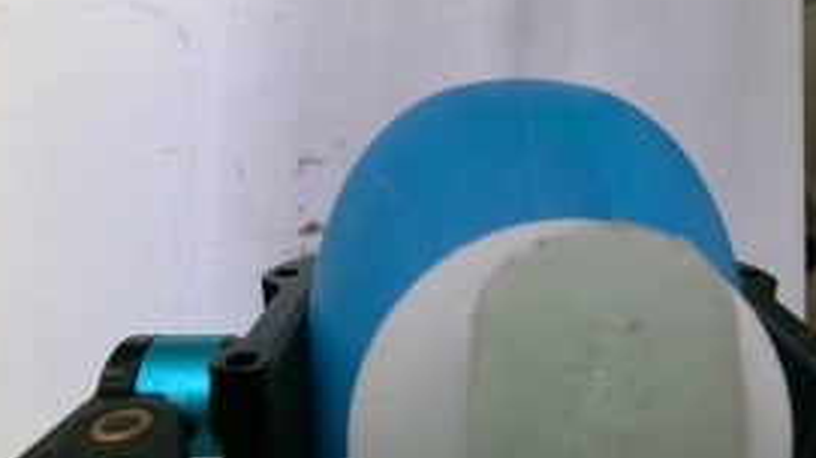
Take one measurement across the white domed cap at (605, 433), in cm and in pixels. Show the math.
Physical size ≈ 4.7 cm
Endpoints: (350, 433), (790, 433)
Apparent size = 790 − 350 = 440 px
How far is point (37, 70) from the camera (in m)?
0.331
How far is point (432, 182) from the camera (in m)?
0.087
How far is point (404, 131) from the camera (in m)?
0.096
